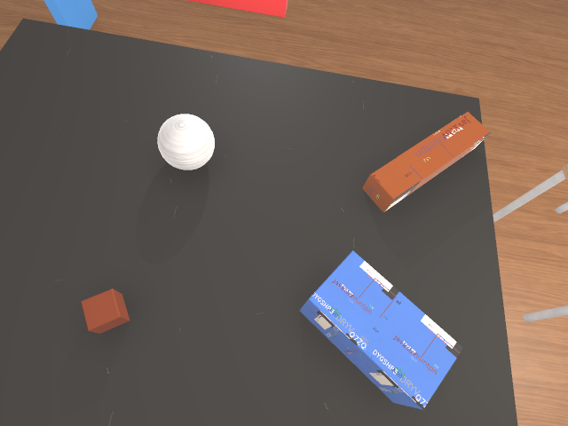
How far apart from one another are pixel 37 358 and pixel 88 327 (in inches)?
2.68

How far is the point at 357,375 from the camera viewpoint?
359mm

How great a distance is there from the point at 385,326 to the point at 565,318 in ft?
4.681

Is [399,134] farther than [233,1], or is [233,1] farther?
[233,1]

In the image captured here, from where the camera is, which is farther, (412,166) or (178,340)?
(412,166)

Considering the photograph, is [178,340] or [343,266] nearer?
[343,266]

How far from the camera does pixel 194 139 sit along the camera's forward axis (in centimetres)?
39.2

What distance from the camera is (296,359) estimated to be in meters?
0.361

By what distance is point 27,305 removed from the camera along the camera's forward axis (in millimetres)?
361

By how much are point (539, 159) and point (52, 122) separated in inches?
74.78

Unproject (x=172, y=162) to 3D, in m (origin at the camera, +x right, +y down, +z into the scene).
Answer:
(-0.130, -0.059, 0.405)

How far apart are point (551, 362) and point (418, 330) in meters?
1.319

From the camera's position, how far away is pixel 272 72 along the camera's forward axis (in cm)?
52.3

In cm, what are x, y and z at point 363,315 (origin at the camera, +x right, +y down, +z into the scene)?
(7.3, 9.4, 31.7)

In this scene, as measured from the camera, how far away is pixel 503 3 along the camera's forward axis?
2090mm

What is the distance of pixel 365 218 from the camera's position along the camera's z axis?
1.426ft

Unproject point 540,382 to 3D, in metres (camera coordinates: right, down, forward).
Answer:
(0.894, 0.591, 1.210)

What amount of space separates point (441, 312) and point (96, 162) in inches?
17.84

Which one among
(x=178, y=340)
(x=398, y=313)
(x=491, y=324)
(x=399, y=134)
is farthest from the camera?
(x=399, y=134)

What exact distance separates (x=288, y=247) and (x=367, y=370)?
15.5cm

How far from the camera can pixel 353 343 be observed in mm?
309

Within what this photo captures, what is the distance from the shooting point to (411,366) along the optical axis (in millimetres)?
302

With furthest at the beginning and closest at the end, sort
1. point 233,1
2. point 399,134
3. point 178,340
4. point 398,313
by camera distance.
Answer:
point 233,1, point 399,134, point 178,340, point 398,313
